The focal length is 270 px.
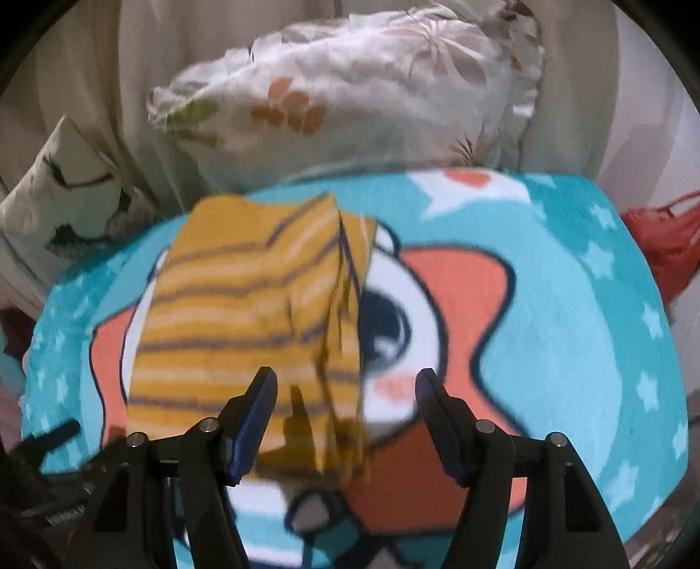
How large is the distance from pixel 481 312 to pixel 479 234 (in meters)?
0.087

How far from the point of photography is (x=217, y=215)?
26.6 cm

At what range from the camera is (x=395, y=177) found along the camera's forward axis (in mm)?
306

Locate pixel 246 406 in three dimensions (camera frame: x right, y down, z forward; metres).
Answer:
(-0.035, 0.037, 0.084)

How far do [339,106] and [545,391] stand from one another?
0.323m

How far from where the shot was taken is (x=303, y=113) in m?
0.229

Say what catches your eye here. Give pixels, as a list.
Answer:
- blanket [591,333]
- red bag [665,245]

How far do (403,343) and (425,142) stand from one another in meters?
0.234

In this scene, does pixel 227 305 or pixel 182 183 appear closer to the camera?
pixel 227 305

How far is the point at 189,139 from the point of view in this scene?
0.247m

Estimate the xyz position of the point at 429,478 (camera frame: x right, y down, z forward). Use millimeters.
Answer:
(57, 122, 149)

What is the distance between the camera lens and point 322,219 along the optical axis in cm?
21.7

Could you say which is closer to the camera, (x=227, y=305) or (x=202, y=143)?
(x=227, y=305)

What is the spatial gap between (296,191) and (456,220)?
0.640ft

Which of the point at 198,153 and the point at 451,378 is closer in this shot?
the point at 451,378

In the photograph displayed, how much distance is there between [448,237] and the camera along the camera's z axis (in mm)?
247

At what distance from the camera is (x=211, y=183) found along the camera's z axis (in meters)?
0.327

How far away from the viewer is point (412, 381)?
0.187 metres
